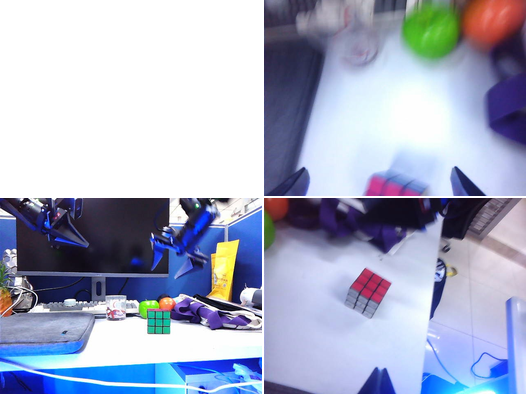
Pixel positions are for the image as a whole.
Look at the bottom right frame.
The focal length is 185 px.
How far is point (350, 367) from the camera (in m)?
0.302
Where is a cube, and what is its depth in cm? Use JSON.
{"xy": [368, 292], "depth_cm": 31.9}
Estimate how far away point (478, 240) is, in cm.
224.1
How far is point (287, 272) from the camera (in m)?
0.350
